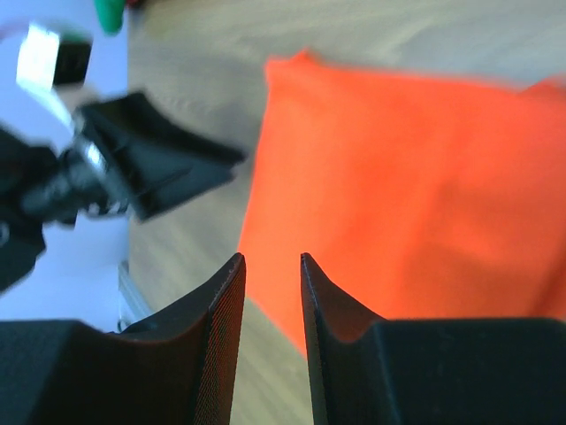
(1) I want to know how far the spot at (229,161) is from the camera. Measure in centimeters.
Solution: 33.0
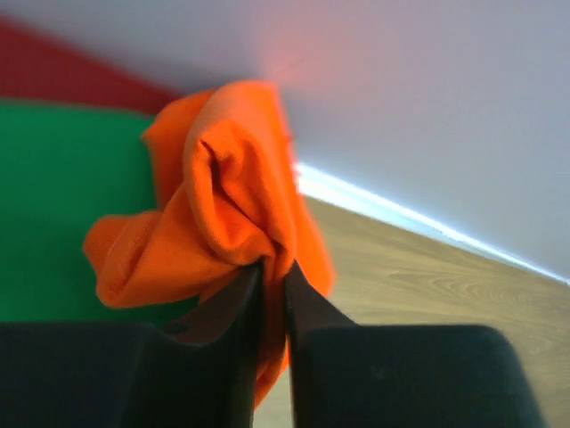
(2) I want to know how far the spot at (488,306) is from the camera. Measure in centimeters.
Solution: 58.8
